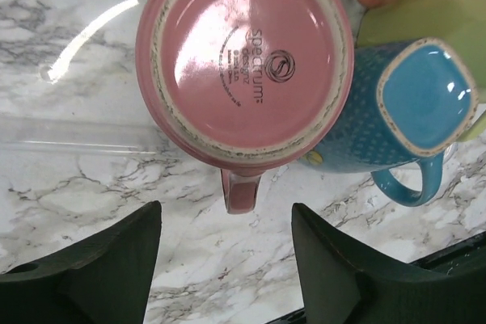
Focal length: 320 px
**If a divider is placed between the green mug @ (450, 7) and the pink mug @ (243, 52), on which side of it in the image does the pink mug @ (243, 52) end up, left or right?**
Left

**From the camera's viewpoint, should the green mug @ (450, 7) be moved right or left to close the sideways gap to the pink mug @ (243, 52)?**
Left

